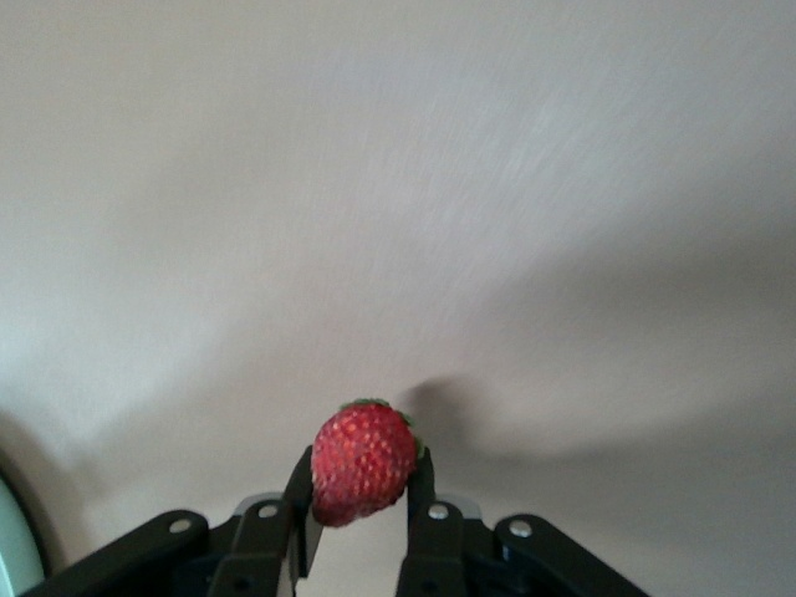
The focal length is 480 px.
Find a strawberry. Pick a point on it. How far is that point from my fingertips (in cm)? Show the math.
Where the fingertips would meet: at (369, 475), depth ≈ 16.4 cm
Strawberry: at (366, 450), depth ≈ 12.7 cm
Ahead = object depth - fingertip depth = 12.7 - 16.4 = -3.7 cm
Right of the fingertips ≈ 0.2 cm
Down from the fingertips ≈ -2.0 cm
Total distance = √(ahead² + right² + down²) = √((-3.7)² + 0.2² + (-2.0)²) = 4.2 cm
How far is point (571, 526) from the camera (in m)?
0.15
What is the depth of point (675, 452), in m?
0.14
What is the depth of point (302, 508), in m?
0.12
